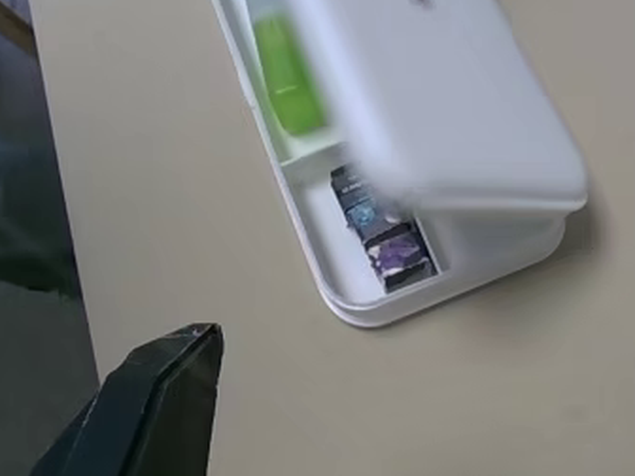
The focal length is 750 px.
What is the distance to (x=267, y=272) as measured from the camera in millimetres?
260

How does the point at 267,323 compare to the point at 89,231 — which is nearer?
the point at 267,323

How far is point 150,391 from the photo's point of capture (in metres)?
0.09

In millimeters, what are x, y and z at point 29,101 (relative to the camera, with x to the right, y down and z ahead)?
(-473, -223, 1298)

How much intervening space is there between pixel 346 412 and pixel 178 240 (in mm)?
89

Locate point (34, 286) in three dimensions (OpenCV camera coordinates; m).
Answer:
(-0.182, 0.032, 0.498)

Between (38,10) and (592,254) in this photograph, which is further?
(38,10)

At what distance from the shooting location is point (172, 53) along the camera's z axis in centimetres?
30.9

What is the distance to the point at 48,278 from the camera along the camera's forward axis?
497 mm

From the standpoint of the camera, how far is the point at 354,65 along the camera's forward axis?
0.22m

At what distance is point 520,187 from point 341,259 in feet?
0.22

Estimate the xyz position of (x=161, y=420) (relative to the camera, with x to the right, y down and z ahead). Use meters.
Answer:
(-0.019, 0.023, 0.092)

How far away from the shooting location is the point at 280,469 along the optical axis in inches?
9.04

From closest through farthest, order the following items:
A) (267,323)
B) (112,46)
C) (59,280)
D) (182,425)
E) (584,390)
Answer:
(182,425), (584,390), (267,323), (112,46), (59,280)

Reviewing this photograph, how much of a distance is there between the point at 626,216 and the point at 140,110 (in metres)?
0.18

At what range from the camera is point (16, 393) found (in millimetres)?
1103

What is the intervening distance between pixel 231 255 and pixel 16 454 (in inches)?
37.04

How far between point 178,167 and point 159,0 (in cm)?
8.1

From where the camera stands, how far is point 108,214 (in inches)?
11.16

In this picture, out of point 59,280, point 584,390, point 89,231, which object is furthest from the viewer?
point 59,280

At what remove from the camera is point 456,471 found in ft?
0.72

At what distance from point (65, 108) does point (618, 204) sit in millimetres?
214

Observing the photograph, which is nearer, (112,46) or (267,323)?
(267,323)
